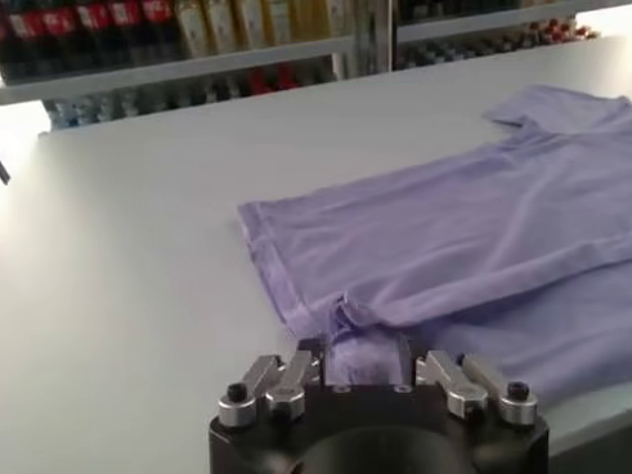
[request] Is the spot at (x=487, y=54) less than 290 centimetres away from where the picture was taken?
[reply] yes
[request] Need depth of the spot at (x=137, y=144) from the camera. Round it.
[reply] roughly 56 centimetres
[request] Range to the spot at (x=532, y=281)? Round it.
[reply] roughly 29 centimetres
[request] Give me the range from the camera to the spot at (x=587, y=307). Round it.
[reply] roughly 28 centimetres
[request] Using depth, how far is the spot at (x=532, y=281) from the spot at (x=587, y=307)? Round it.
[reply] roughly 4 centimetres
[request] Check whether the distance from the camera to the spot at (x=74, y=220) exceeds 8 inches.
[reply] yes
